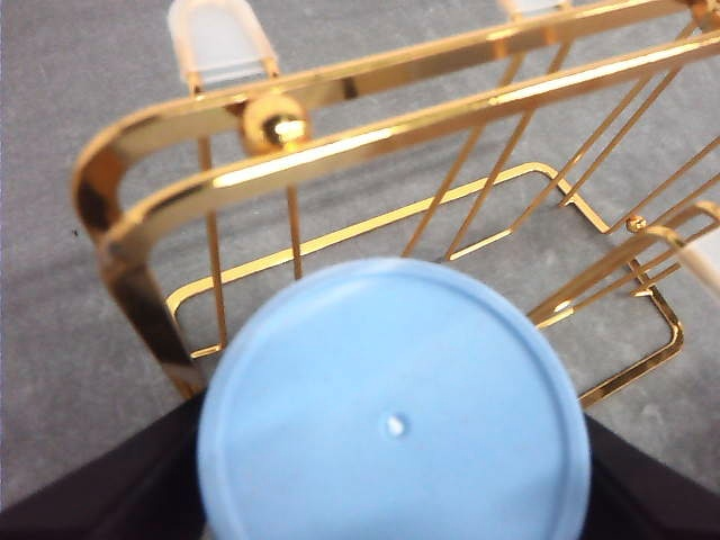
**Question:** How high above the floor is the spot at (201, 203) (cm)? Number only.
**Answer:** 15.7

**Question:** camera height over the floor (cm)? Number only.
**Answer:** 22.2

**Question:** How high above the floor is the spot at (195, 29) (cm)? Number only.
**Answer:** 14.7

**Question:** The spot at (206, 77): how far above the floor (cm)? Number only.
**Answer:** 14.4

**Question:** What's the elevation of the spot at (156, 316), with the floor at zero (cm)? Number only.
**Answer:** 12.6

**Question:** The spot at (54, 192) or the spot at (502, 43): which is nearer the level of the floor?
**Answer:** spot at (54, 192)

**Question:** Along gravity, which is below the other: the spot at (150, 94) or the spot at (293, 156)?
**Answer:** spot at (150, 94)

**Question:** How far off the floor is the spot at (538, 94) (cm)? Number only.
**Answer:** 15.7

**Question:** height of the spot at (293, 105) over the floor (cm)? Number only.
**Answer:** 16.3

